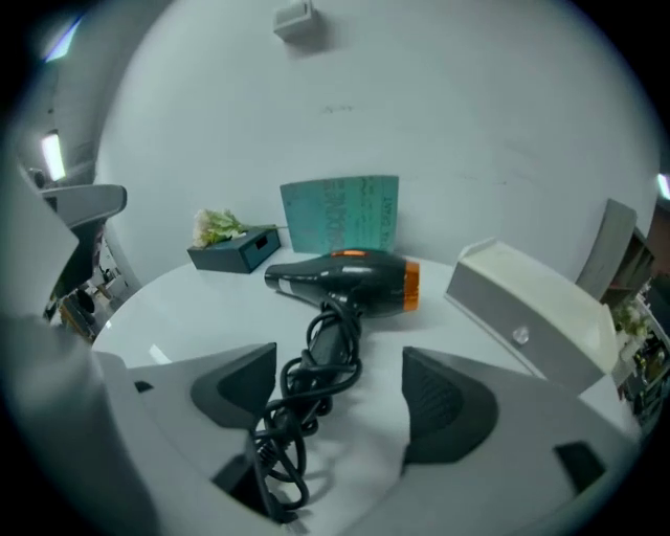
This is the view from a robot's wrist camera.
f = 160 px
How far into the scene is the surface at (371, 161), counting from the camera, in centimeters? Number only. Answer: 28.4
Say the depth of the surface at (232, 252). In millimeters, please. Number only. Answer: 314
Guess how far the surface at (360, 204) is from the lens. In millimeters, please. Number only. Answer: 285
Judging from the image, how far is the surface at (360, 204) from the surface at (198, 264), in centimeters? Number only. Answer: 46.7
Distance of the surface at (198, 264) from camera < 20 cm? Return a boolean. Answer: False
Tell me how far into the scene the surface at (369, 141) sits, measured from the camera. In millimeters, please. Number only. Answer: 263
